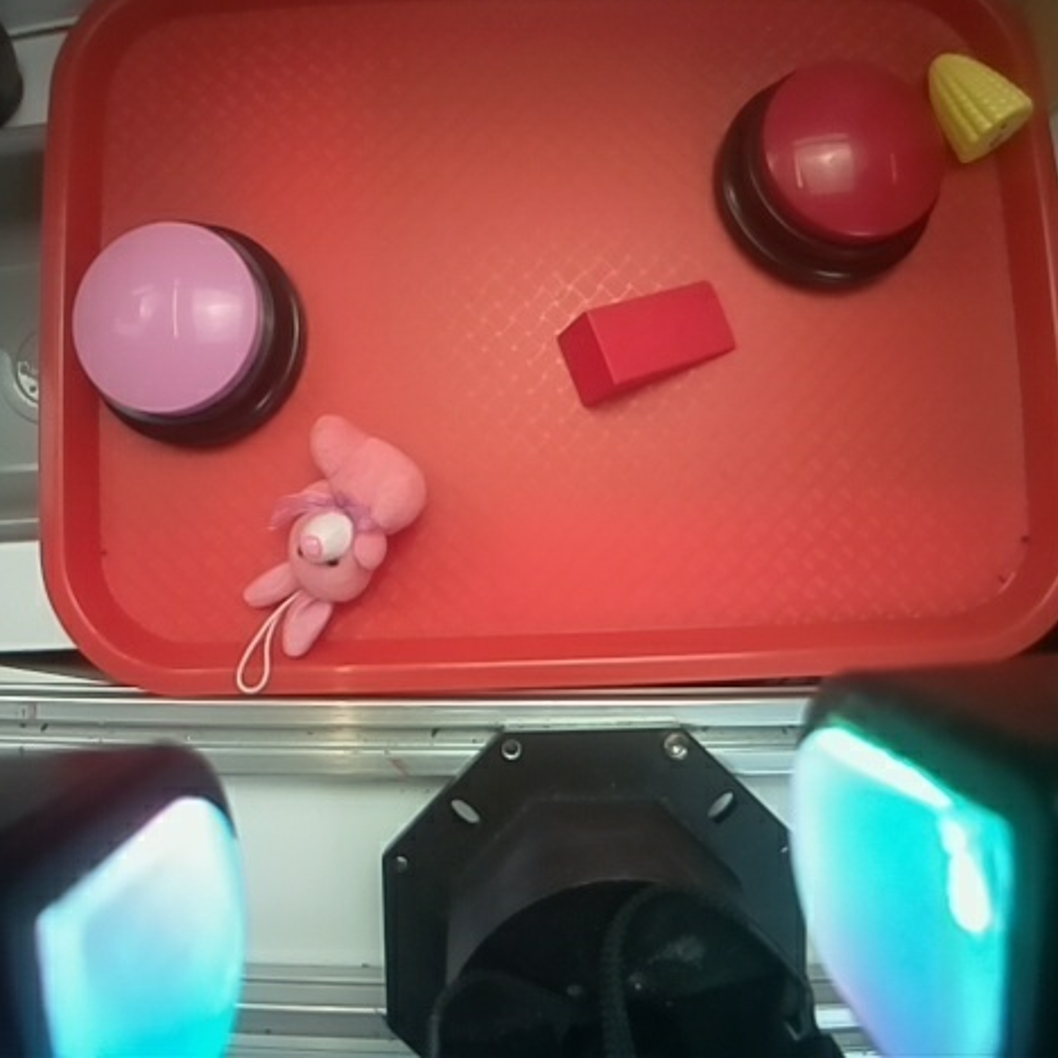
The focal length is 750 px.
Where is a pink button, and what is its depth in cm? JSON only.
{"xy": [170, 299], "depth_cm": 26.1}
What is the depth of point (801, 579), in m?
0.295
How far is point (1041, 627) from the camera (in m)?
0.287
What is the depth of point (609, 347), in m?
0.278
